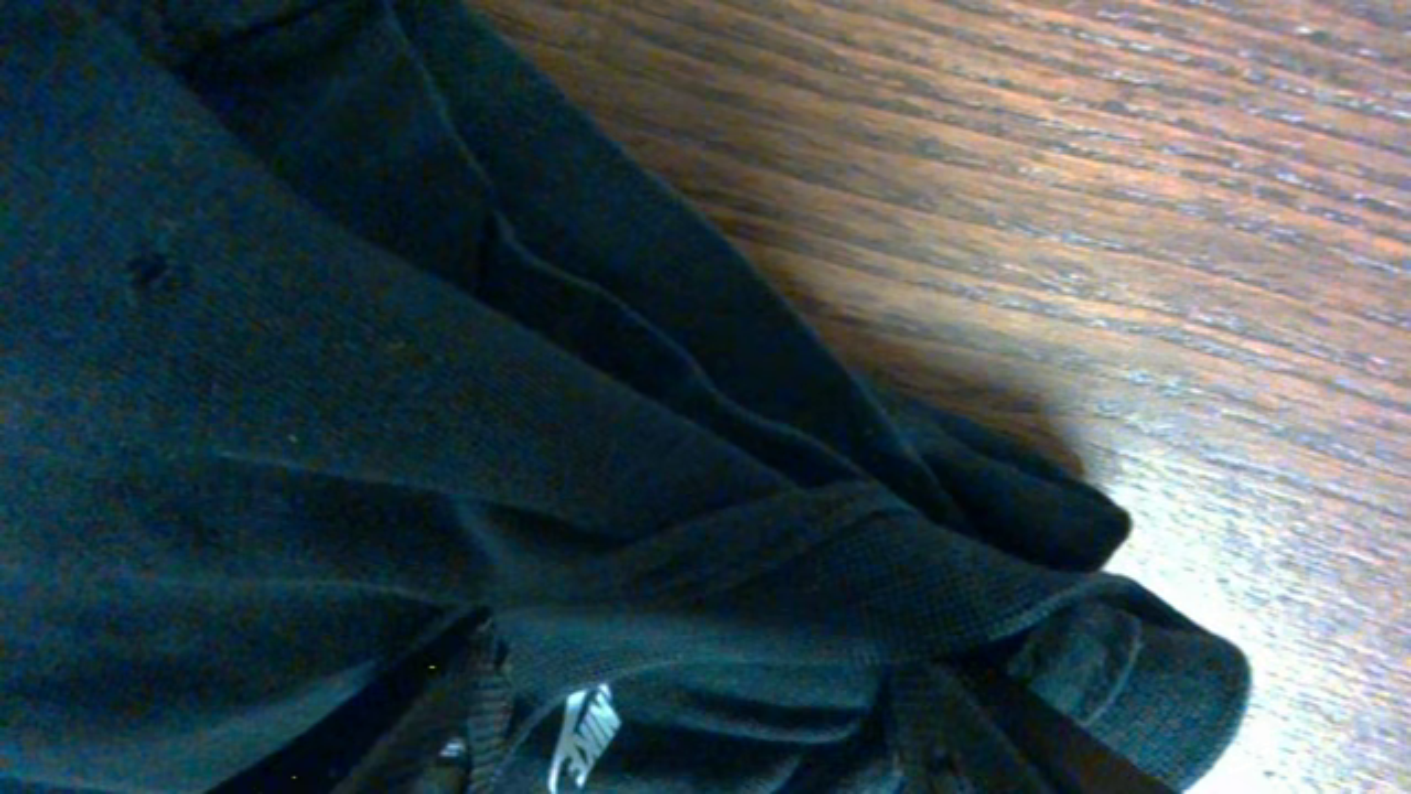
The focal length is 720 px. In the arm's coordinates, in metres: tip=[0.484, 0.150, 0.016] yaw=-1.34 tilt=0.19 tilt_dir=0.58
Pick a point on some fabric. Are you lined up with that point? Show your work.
Fabric: pixel (419, 387)
Where the gripper would land: (697, 657)
Error right in the image ≈ -0.032 m
Error up in the image ≈ 0.037 m
Image right, in the arm's axes = (cos(yaw), sin(yaw)) = (cos(-1.34), sin(-1.34)) = (0.229, -0.973)
Image up, in the arm's axes = (-sin(yaw), cos(yaw)) = (0.973, 0.229)
Move = error right × image right + error up × image up = -0.032 × (0.229, -0.973) + 0.037 × (0.973, 0.229) = (0.029, 0.040) m
Goal = tip + move = (0.484, 0.150) + (0.029, 0.040) = (0.513, 0.190) m
Length of the move = √(0.029² + 0.040²) = 0.049 m
Lined up (within 0.02 m)? 0.049 ≥ 0.02, so no
